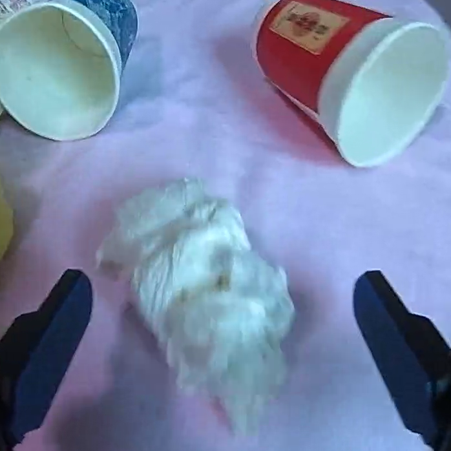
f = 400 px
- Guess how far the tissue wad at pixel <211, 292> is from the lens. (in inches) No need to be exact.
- 4 in
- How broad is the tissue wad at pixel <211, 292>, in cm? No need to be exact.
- 4 cm
